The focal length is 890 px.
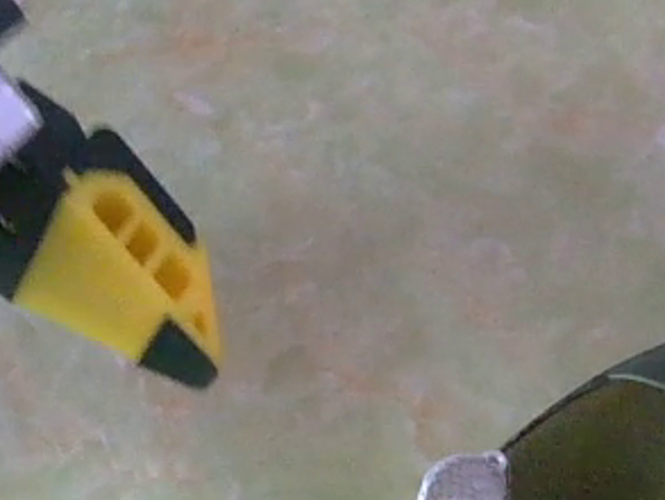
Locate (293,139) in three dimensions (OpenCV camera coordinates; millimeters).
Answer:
(-15, -46, 371)

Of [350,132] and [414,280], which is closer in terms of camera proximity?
[414,280]

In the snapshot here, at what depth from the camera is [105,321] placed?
24.7 cm

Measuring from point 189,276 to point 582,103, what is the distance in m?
0.162

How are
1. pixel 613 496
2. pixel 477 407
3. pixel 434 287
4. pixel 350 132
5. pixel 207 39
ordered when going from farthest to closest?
1. pixel 207 39
2. pixel 350 132
3. pixel 434 287
4. pixel 477 407
5. pixel 613 496

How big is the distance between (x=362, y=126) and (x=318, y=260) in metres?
0.064

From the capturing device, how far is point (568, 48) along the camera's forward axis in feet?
1.099

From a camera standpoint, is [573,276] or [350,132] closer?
[573,276]

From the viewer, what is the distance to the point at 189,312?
0.239m

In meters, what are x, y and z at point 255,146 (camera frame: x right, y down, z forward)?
(-0.032, -0.044, 0.378)

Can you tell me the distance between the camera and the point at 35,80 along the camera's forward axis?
1.563 feet

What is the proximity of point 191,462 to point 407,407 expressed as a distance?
77 mm

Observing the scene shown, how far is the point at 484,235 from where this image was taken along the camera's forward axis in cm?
30.5

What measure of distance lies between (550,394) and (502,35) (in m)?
0.160

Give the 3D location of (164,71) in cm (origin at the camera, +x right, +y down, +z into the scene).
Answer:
(-8.0, -8.6, 43.5)

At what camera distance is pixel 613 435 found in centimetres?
21.2

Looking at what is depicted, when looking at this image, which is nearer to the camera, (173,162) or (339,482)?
(339,482)

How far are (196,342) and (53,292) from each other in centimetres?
4.2

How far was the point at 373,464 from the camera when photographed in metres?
0.275

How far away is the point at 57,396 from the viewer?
13.67 inches

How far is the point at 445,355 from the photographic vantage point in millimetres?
285

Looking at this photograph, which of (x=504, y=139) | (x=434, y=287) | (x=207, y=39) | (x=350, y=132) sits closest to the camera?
(x=434, y=287)

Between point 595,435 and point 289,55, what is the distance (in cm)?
24.6
